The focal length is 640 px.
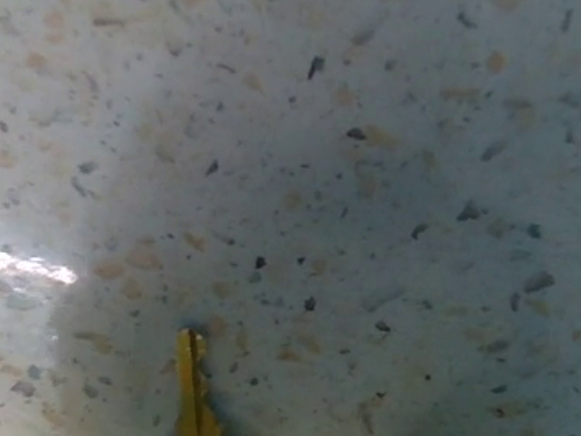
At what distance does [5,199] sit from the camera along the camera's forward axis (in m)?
0.081

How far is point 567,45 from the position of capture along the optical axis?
2.88 inches

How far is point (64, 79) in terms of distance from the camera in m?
0.077

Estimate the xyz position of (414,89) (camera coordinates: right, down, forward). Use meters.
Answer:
(0.014, -0.014, 0.075)

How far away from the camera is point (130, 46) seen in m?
0.075

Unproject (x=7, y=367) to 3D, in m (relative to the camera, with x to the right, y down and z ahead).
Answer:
(-0.041, 0.022, 0.088)

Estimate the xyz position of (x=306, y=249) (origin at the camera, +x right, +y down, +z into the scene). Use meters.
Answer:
(0.002, 0.004, 0.081)

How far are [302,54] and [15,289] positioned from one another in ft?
0.161

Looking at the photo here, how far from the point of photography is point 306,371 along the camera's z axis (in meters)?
0.086

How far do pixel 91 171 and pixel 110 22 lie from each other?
0.059 feet

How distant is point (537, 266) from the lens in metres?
0.080

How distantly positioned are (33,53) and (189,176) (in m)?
0.024

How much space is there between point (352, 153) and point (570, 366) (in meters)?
0.039

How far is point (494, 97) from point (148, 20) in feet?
0.132

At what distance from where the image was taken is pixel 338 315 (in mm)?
83

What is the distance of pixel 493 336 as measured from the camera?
0.083 m

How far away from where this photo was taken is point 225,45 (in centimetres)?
7.5
